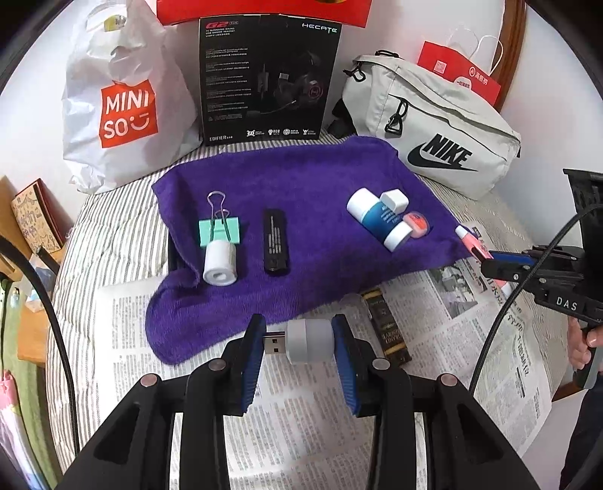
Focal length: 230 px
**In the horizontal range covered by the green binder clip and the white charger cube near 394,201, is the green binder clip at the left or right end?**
Left

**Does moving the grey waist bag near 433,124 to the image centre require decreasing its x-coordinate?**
Yes

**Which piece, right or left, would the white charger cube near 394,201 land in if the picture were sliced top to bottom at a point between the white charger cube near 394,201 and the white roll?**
Right

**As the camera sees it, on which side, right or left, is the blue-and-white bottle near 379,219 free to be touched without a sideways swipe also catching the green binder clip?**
Right

